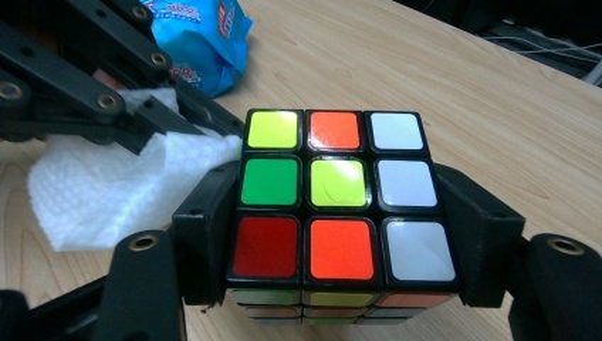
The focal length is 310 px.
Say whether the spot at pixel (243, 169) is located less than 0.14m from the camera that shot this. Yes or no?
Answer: yes
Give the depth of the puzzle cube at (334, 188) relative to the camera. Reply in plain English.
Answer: The depth at the puzzle cube at (334, 188) is 0.087m.
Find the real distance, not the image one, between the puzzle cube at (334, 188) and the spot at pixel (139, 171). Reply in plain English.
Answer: The puzzle cube at (334, 188) and the spot at pixel (139, 171) sit about 0.064m from each other.
